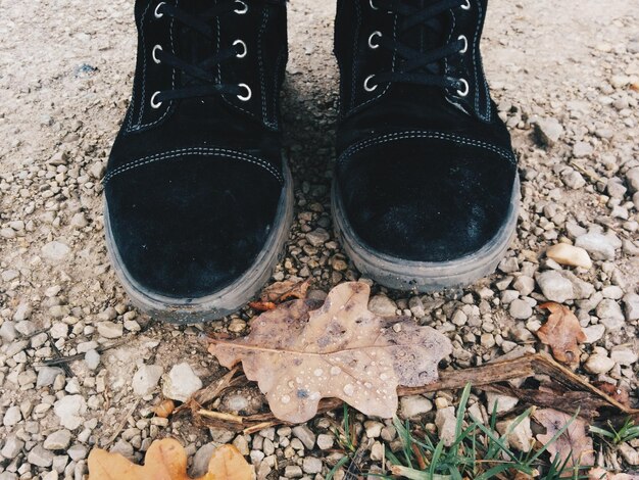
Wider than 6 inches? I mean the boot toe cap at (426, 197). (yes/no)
no
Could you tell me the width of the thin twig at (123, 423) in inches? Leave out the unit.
0.1
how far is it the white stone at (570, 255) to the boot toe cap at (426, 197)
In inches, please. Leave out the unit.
4.0
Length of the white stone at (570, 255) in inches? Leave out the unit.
1.0
